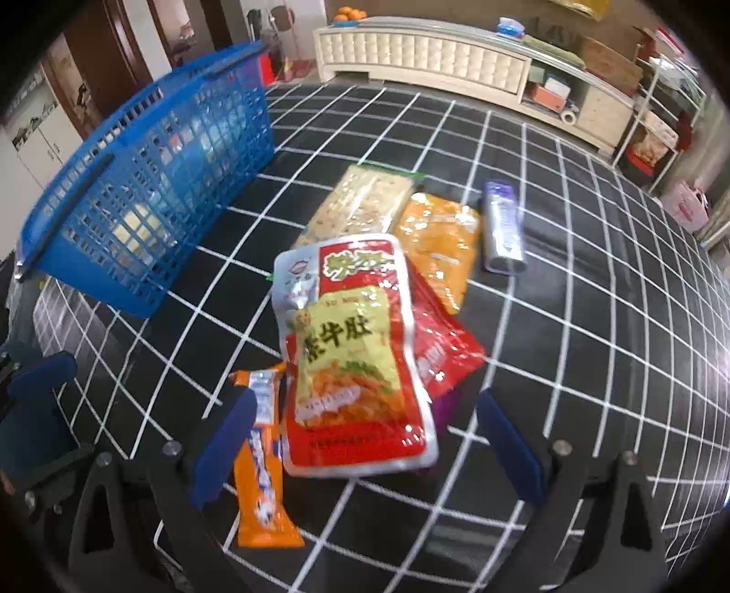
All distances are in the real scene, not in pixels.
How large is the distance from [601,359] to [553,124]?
1503mm

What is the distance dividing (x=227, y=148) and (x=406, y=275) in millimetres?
182

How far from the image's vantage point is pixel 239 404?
9.2 cm

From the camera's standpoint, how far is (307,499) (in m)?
0.13

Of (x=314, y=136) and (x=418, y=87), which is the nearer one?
(x=314, y=136)

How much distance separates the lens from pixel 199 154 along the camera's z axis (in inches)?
6.21

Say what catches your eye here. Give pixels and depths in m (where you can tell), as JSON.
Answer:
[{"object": "blue mesh basket", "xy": [151, 182]}, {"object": "pale cracker pack", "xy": [360, 200], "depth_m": 0.197}, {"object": "orange stick pack", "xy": [264, 470], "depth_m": 0.119}, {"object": "orange pouch", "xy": [440, 246], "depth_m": 0.184}, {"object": "purple tube", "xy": [502, 225], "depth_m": 0.174}, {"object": "red pouch", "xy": [447, 346], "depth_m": 0.152}]

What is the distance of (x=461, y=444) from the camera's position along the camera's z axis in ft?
0.45

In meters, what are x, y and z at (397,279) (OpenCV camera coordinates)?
(0.017, -0.017, 0.156)

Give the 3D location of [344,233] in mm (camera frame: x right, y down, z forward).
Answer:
(-14, -52, 183)

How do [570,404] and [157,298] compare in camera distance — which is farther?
[157,298]

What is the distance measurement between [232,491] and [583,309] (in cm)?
27.5

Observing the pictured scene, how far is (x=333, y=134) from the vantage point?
0.861 ft

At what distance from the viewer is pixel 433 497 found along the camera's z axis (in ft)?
0.42

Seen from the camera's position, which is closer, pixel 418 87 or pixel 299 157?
pixel 299 157

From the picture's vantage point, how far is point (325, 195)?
0.723 ft

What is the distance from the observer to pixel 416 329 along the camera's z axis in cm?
15.3

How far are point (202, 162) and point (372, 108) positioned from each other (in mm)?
229
